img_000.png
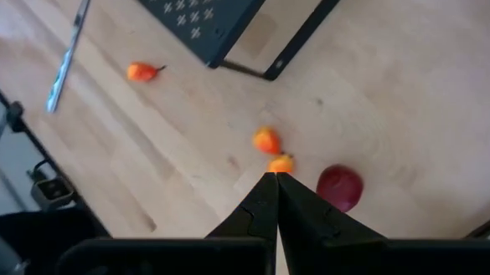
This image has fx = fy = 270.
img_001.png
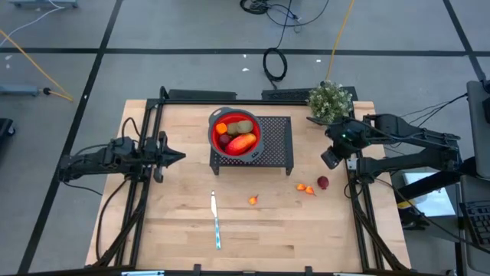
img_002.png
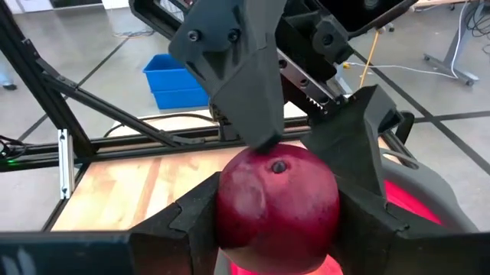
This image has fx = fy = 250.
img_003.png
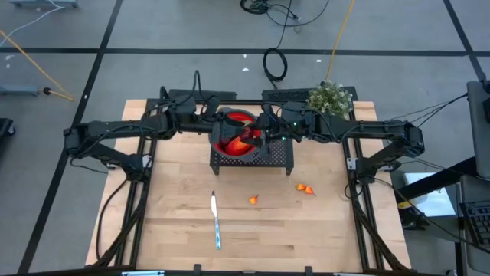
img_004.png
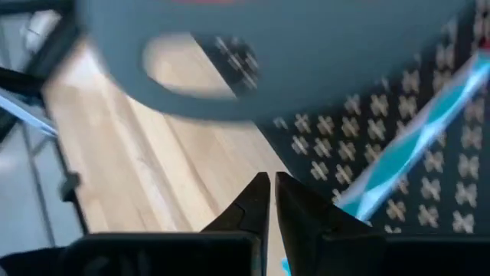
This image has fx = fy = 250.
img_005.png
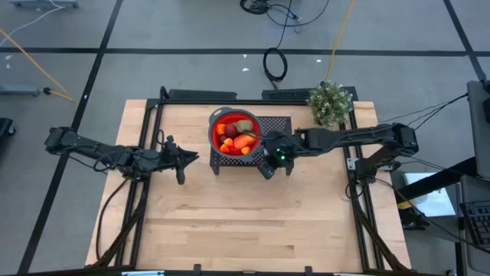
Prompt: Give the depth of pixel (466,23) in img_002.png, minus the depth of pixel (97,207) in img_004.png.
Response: 1.812 metres

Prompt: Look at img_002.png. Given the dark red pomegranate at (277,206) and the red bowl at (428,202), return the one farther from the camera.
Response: the red bowl

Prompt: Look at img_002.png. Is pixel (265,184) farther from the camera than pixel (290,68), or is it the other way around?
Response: pixel (290,68)

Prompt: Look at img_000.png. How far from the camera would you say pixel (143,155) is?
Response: 0.408 metres

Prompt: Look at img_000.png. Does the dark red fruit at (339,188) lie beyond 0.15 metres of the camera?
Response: yes

